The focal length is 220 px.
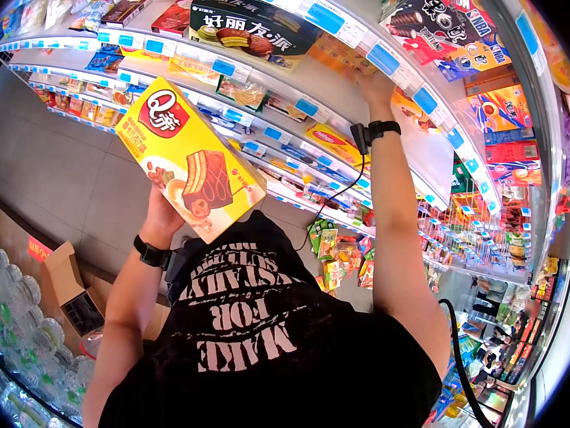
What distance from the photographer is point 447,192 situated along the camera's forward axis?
643 millimetres

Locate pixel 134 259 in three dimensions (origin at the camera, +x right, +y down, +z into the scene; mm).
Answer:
(-268, 84, 318)

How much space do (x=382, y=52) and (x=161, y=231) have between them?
45.2 cm

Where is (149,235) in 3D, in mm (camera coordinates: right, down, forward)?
(-237, 40, 331)

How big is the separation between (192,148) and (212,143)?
0.089 ft

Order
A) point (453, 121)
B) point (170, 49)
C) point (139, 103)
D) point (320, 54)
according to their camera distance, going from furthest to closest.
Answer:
point (320, 54) > point (170, 49) > point (453, 121) > point (139, 103)

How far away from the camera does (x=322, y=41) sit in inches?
14.43

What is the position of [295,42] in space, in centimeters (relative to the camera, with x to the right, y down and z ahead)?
(2.5, -30.5, 30.1)

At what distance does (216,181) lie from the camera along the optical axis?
0.259 m

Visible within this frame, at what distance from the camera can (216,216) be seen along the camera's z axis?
0.887 ft

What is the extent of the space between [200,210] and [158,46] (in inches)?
15.77

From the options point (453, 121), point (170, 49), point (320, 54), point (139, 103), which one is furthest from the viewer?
point (320, 54)

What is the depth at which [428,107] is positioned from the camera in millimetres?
267

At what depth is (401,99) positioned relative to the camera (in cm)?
50.3

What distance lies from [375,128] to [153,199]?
433 mm

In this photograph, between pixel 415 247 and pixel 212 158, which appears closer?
pixel 212 158

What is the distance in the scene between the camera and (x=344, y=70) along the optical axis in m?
0.428

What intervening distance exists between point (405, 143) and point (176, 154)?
59.7 centimetres

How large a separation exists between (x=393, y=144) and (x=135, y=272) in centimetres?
53.3

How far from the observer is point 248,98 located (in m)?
0.526

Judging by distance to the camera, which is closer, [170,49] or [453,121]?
[453,121]

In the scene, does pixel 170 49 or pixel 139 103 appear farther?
pixel 170 49

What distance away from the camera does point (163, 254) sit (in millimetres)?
345
